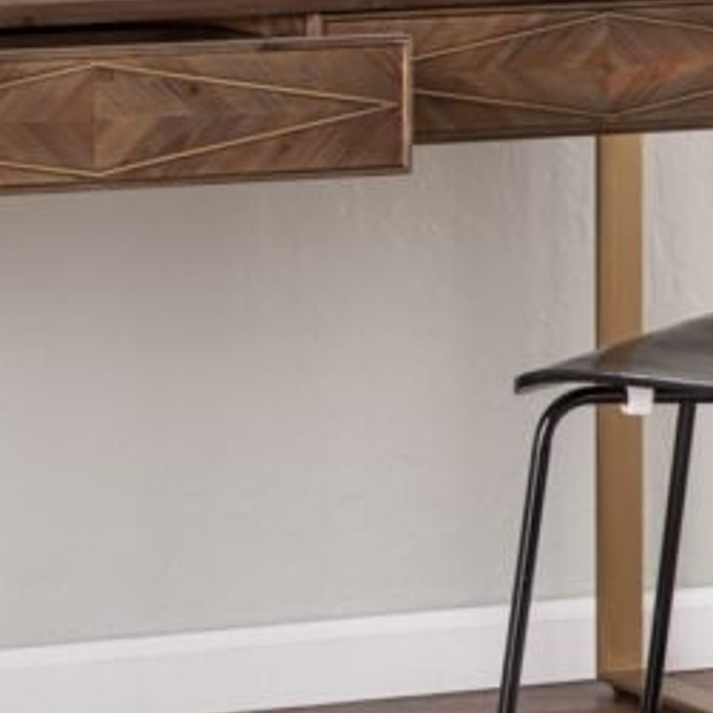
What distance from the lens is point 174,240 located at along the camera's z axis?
5.54 metres

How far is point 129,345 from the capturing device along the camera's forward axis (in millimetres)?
5523

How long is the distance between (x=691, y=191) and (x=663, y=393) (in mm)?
1276

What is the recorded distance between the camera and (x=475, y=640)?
577cm

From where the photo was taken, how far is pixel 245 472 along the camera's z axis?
222 inches

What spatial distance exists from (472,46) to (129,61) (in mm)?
425

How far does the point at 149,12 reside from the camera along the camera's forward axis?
467cm

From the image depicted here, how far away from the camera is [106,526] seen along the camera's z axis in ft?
18.2

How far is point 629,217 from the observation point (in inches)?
225

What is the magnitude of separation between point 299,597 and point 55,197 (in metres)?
0.50

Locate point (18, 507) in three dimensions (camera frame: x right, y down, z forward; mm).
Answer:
(-313, 140, 5490)

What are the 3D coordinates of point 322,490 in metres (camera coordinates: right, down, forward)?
(-0.03, 0.13, 5.69)

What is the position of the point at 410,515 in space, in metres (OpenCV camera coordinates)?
(0.05, 0.15, 5.75)

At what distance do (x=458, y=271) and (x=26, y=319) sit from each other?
0.50 metres

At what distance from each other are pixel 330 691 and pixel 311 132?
1.16 metres

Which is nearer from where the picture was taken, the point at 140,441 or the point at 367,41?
the point at 367,41

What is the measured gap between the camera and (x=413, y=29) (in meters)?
4.82

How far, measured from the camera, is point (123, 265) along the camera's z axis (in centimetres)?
550

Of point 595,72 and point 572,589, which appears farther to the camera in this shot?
point 572,589

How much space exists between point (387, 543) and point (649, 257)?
0.40 m

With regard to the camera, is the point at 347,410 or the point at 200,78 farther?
the point at 347,410
